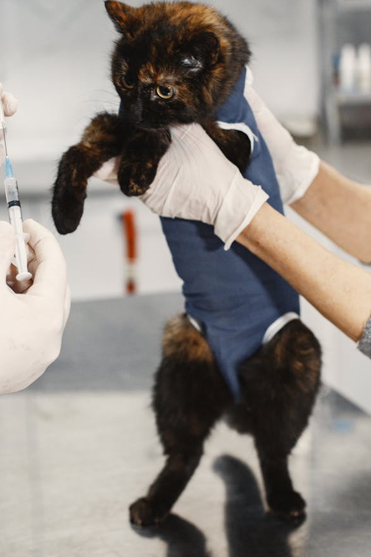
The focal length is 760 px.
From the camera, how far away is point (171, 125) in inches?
40.8

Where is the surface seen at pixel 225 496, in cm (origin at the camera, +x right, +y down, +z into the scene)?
(6, 31, 108)

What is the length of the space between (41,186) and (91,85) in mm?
887

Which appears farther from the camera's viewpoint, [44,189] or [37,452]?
[44,189]

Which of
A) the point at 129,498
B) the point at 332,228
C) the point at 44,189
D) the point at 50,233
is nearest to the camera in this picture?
the point at 50,233

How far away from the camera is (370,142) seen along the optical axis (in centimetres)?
334

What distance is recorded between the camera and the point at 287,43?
3.31m

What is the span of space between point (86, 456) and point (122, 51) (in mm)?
623

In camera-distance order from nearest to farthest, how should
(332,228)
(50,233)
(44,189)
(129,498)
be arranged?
(50,233) → (129,498) → (332,228) → (44,189)

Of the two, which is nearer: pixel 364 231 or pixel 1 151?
pixel 1 151

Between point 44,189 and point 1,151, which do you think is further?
point 44,189

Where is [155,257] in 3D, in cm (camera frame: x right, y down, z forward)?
(-11, -8, 283)

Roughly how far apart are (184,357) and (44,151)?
2.17m

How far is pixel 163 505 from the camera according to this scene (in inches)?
40.5

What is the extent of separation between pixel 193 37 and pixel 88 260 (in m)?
1.82

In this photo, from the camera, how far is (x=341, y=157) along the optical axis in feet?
10.1

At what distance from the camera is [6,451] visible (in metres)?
1.23

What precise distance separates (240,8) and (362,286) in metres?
2.56

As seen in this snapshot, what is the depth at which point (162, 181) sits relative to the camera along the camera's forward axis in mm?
1015

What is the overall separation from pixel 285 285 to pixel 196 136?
0.80 ft

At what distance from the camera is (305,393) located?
3.39ft

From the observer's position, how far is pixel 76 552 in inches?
38.1

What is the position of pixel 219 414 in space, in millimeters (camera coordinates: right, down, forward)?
(47, 190, 1072)
